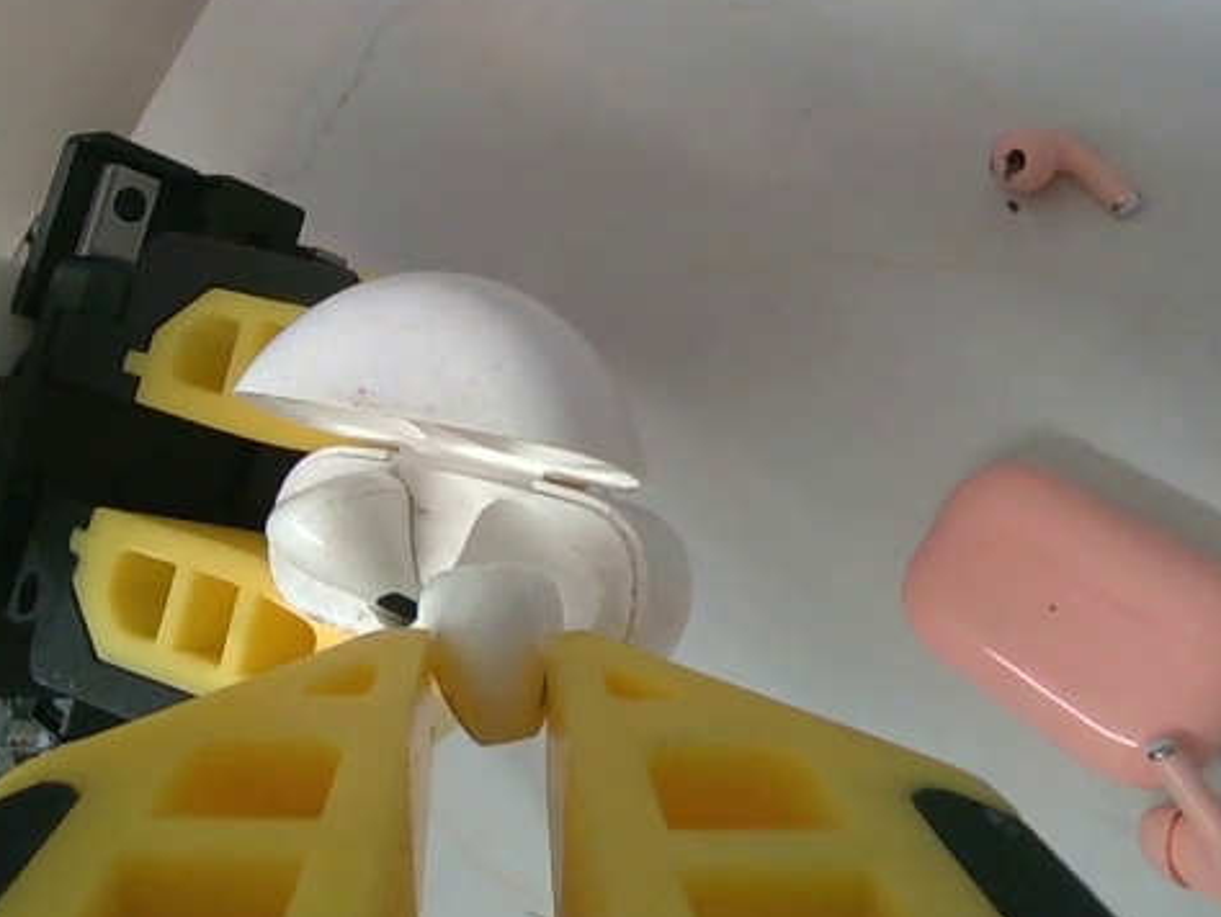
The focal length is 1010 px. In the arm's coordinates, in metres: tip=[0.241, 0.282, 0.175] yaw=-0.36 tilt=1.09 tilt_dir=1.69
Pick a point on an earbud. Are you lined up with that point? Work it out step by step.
Earbud: at (1029, 158)
Where the gripper would land if it went straight down: (491, 677)
Offset right in the image ≈ 0.031 m
Offset up in the image ≈ 0.116 m
Image right, in the arm's axes = (cos(yaw), sin(yaw)) = (cos(-0.36), sin(-0.36)) = (0.936, -0.352)
Image up, in the arm's axes = (-sin(yaw), cos(yaw)) = (0.352, 0.936)
Move = offset right × image right + offset up × image up = 0.031 × (0.936, -0.352) + 0.116 × (0.352, 0.936) = (0.070, 0.098) m
Target = tip + move = (0.241, 0.282) + (0.070, 0.098) = (0.311, 0.380) m
Distance to move = √(0.070² + 0.098²) = 0.120 m
Lined up (within 0.02 m)? 0.120 ≥ 0.02, so no
